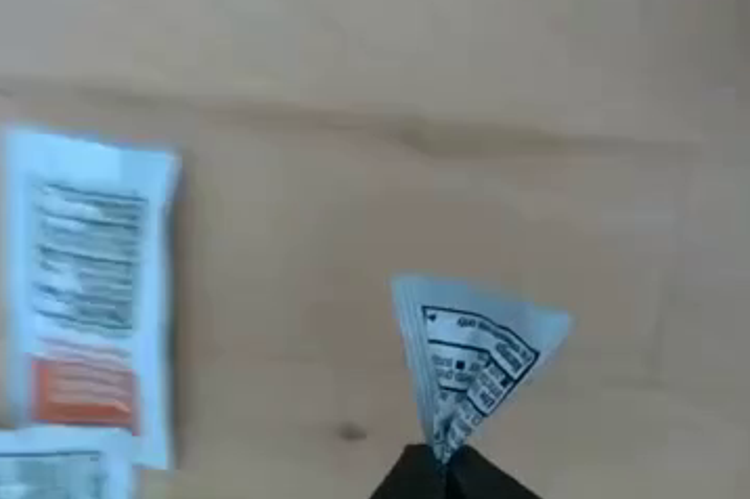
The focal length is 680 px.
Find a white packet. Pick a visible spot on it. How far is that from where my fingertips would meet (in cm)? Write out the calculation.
Where the fingertips would meet: pixel (435, 469), depth ≈ 11.0 cm
White packet: pixel (89, 189), depth ≈ 11.4 cm
Ahead = object depth - fingertip depth = 11.4 - 11.0 = 0.4 cm
Right of the fingertips ≈ -5.8 cm
Down from the fingertips ≈ -4.6 cm
Distance = √(ahead² + right² + down²) = √(0.4² + (-5.8)² + (-4.6)²) = 7.4 cm
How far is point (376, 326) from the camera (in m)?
0.12
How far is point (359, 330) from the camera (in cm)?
12.4
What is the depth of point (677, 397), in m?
0.13
